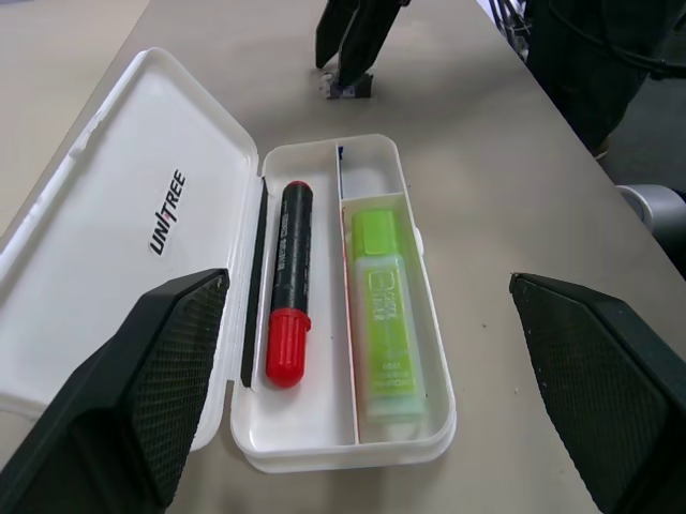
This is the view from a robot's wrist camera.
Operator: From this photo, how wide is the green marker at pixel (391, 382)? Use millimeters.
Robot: 25
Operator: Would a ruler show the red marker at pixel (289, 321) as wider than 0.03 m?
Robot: Nope
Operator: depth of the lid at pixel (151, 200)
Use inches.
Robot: 7.3
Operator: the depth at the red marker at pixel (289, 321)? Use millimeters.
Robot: 193
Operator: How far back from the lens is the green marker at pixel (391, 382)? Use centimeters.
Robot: 16.7
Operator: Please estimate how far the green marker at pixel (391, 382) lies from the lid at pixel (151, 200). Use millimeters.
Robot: 129
